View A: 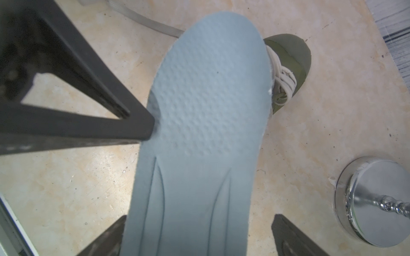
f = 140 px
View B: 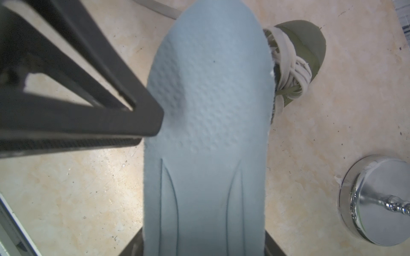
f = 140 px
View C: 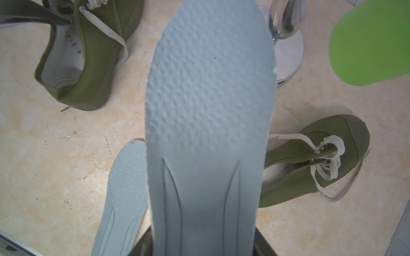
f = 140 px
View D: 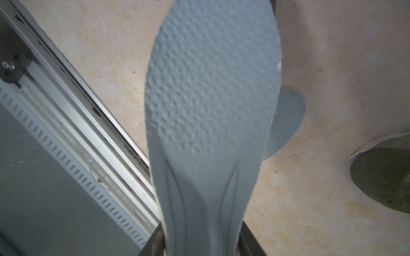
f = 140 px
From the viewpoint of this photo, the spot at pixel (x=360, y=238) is 24.9 cm away.
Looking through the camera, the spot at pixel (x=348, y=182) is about 22.5 cm away.
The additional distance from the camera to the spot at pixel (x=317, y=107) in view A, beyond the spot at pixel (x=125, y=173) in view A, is 3.6 cm.
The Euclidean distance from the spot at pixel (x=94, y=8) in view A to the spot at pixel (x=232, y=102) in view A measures 29.9 cm.
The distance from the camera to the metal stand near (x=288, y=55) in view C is 26.4 cm.
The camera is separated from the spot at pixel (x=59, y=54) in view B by 7.0 cm.
